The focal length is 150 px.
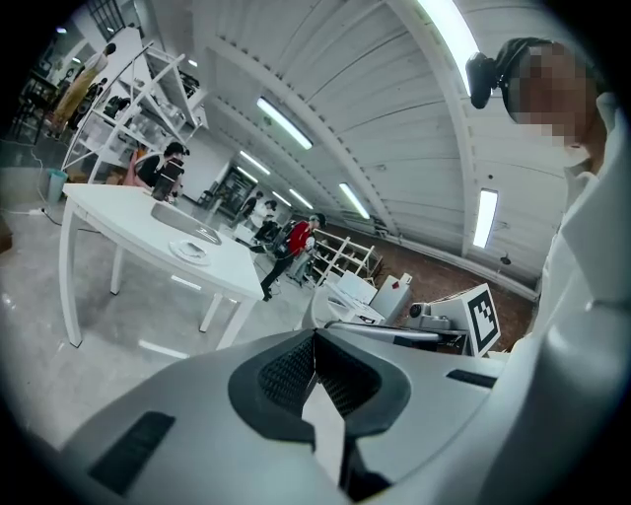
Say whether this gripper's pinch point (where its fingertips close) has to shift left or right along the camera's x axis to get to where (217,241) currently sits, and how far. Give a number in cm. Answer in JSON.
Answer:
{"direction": "left", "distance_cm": 51.4}

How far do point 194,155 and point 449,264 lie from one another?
8.702 metres

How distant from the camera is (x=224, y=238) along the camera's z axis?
2.804 feet

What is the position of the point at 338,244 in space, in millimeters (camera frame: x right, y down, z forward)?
(822, -324, 4954)

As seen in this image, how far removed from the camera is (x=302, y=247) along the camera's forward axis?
7.477 ft

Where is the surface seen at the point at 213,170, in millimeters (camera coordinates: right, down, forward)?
(-3916, -3265, 4737)

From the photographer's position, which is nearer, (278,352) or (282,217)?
(278,352)

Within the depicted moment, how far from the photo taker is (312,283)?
4.670 meters

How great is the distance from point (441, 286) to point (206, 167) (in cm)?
825.6

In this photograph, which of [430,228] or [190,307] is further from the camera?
[430,228]

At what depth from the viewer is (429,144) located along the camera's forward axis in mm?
1428

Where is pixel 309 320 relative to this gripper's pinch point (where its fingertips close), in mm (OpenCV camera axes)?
(-41, 382, 824)

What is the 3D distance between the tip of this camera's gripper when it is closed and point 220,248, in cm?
72.7

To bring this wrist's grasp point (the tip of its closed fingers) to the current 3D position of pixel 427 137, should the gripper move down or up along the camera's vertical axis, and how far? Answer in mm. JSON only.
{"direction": "up", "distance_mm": 1561}

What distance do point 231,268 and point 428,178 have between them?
285.8 centimetres

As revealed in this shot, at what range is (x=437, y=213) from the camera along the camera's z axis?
2403 mm

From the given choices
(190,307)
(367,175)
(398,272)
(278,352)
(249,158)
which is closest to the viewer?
(278,352)

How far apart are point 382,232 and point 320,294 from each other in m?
3.592

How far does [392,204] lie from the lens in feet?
10.250

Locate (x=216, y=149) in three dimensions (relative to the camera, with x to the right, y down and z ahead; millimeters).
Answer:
(-3754, -4023, 4456)

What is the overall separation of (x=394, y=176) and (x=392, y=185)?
0.279 metres

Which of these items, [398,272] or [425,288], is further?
[398,272]

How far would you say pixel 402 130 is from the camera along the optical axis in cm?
150.5

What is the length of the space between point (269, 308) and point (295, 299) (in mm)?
966

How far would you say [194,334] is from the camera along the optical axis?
2.878 ft

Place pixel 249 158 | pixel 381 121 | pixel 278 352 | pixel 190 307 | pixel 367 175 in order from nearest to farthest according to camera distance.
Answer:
1. pixel 278 352
2. pixel 190 307
3. pixel 381 121
4. pixel 367 175
5. pixel 249 158

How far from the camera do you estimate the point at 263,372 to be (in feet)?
0.200
